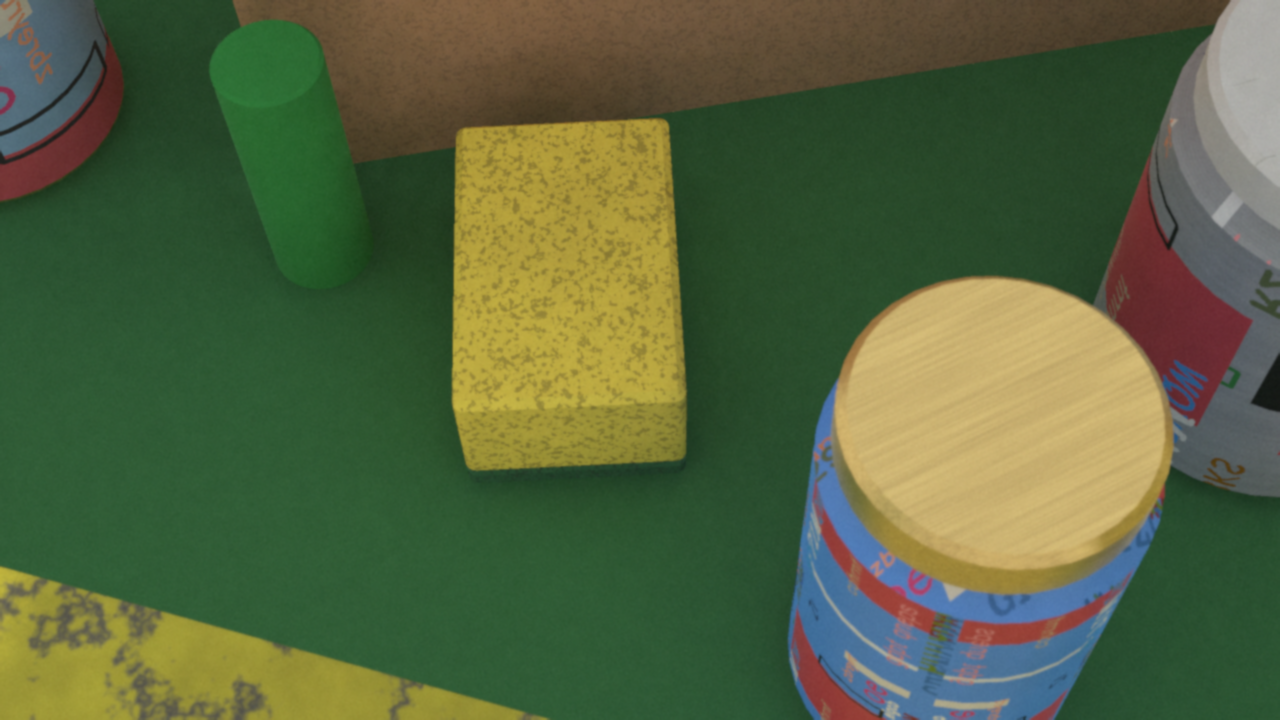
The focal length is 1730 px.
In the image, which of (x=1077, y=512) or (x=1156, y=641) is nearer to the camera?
(x=1077, y=512)

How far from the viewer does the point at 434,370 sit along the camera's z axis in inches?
18.26

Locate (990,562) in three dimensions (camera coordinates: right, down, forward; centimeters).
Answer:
(6.1, 3.5, 30.1)

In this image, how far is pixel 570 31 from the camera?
0.470 metres

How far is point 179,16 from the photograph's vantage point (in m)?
0.531

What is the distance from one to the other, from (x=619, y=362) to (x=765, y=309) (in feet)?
0.226

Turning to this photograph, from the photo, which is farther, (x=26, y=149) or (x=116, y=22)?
(x=116, y=22)

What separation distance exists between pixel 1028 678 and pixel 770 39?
0.707ft

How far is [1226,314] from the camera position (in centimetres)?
38.2

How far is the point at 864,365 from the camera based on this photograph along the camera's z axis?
12.63 inches

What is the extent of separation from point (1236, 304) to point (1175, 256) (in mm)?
18

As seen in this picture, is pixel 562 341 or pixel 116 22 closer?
pixel 562 341

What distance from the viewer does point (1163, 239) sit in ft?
1.284

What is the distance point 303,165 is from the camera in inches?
16.97

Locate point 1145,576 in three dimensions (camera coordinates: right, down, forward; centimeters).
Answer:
(12.5, 5.4, 42.9)

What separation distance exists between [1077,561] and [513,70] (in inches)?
9.41

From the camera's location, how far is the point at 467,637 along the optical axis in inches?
16.71
